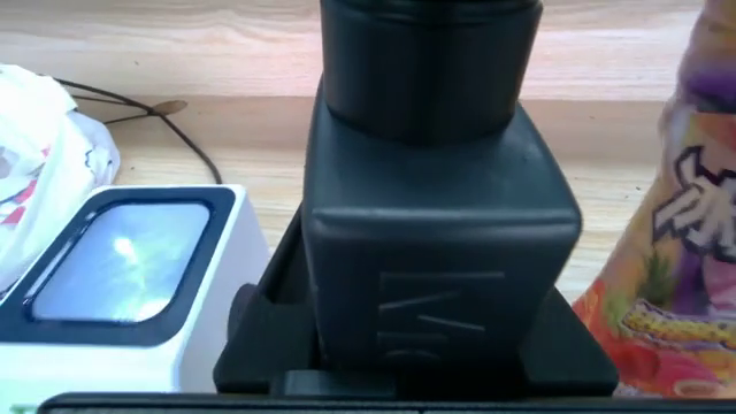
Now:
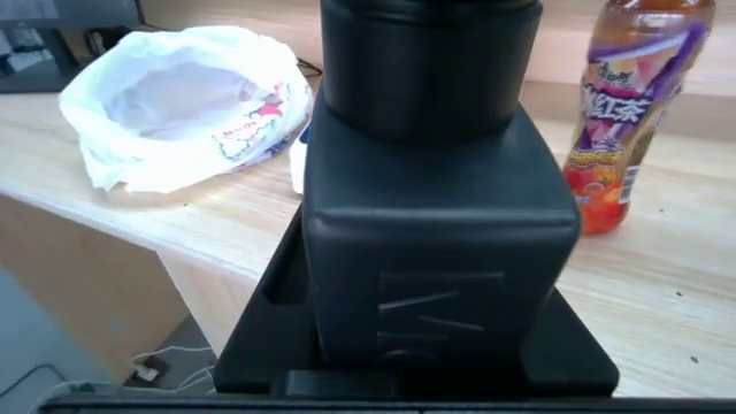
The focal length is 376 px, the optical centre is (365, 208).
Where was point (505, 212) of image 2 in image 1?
on the gripper
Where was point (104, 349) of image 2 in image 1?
out of view
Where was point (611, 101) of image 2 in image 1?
out of view
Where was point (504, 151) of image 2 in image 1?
on the gripper
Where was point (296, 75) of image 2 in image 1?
[66, 132]
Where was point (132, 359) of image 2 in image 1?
out of view
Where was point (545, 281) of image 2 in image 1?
on the gripper
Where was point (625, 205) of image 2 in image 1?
out of view
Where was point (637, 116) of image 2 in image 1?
out of view
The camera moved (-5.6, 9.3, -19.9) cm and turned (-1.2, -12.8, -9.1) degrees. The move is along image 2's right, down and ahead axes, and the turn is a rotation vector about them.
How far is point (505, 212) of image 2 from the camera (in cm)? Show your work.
Same point in image 1: it moves with the camera, so can't triangulate
Depth ≈ 5.0 cm
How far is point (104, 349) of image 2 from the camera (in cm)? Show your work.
Same point in image 1: out of view, so can't triangulate
Depth ≈ 117.5 cm
